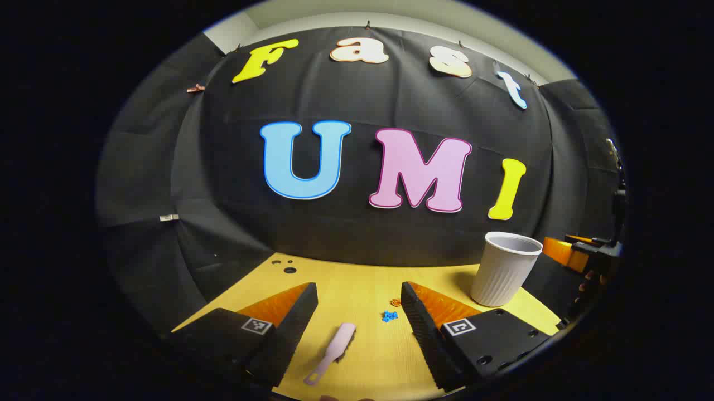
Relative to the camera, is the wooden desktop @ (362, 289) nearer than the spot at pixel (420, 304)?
no

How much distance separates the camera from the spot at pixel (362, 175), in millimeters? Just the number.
591

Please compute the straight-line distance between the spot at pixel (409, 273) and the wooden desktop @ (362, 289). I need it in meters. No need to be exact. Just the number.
0.23

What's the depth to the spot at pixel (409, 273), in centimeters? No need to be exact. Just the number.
67

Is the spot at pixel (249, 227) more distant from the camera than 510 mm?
yes

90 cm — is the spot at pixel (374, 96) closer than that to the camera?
yes

